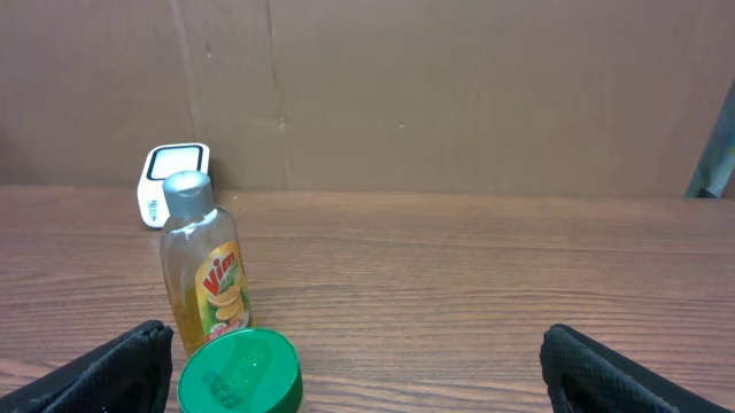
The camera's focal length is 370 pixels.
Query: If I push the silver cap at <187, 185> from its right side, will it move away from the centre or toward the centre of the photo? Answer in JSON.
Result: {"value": "away from the centre"}
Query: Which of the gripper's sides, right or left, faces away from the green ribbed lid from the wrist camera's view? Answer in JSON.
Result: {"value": "right"}
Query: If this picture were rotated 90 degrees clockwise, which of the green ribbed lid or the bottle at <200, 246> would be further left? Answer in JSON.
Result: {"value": "the green ribbed lid"}
